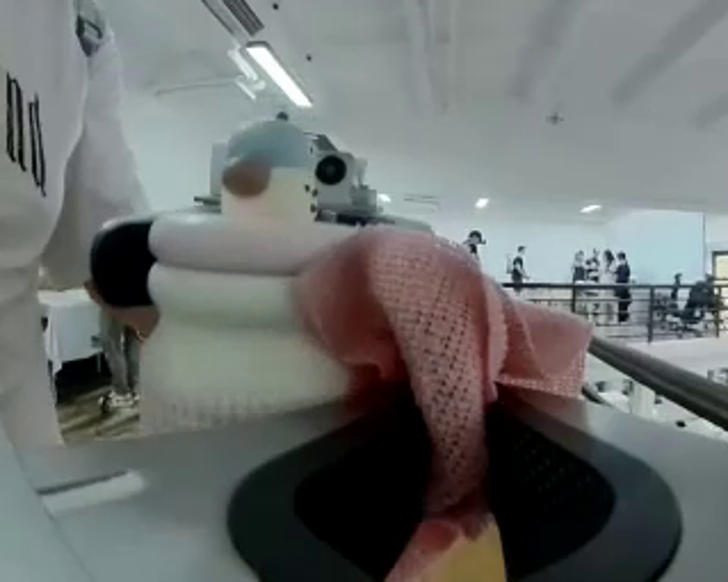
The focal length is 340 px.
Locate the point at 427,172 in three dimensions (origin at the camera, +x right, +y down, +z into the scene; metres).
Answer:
(0.867, -1.690, 4.675)

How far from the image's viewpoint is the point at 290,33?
3.128 m

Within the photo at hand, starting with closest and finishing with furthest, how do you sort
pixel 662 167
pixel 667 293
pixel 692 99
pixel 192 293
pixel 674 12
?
pixel 192 293
pixel 674 12
pixel 692 99
pixel 662 167
pixel 667 293

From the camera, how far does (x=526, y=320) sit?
0.103 m

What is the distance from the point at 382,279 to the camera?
99mm

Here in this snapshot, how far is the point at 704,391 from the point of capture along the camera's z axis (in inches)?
20.50

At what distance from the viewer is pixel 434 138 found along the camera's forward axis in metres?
4.452

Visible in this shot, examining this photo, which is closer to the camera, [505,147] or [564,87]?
[564,87]

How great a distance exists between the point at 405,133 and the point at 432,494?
5.034 m

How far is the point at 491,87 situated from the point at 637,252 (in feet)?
11.508

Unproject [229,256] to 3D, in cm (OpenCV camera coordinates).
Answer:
(-3.3, -0.7, 8.6)

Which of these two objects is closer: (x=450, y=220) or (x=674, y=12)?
(x=674, y=12)

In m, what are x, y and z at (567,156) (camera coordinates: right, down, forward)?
(2.763, -1.830, 3.932)

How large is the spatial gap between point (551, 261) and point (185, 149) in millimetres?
5303

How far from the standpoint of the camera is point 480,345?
9.5cm

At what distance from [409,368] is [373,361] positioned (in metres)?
0.014

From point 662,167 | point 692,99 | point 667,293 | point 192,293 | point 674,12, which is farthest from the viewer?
point 667,293

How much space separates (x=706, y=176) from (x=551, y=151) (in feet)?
8.387

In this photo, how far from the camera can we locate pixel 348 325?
4.26 inches

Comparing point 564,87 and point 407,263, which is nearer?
point 407,263

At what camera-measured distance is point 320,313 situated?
0.358 ft

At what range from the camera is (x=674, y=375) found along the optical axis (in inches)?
25.26

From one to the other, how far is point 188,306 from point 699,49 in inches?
179.03
